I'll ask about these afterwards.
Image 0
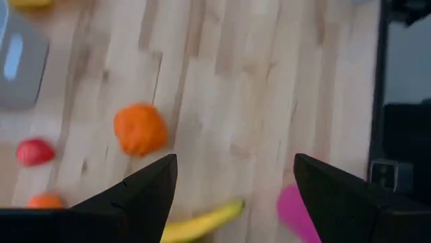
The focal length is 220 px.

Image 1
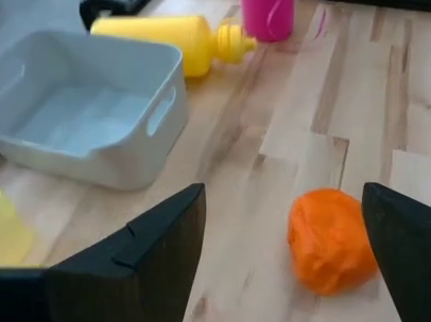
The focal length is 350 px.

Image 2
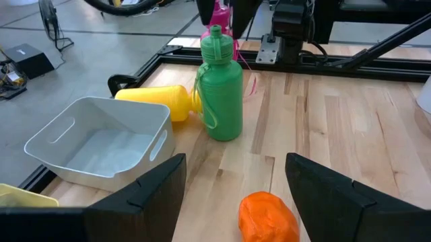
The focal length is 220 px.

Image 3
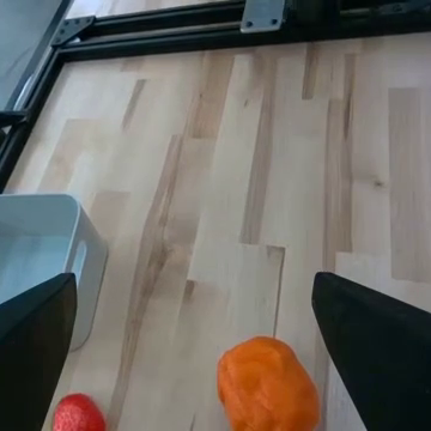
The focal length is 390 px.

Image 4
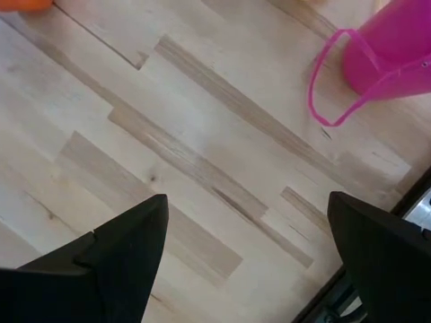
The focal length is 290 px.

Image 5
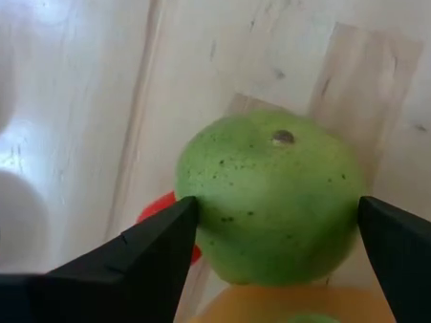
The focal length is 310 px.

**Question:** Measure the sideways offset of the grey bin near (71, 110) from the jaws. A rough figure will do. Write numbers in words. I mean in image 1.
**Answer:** left: twenty-three centimetres

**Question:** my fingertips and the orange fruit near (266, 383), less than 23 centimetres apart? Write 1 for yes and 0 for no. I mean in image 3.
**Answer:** 1

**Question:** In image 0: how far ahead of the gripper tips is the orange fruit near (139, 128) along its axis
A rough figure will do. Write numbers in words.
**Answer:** sixteen centimetres

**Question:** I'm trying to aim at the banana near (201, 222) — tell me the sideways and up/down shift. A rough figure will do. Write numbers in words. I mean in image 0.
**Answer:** left: three centimetres, down: seventeen centimetres

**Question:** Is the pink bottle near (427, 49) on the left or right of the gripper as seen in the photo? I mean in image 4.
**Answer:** right

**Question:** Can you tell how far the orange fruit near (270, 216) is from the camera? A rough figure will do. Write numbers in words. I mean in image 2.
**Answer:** twenty-four centimetres

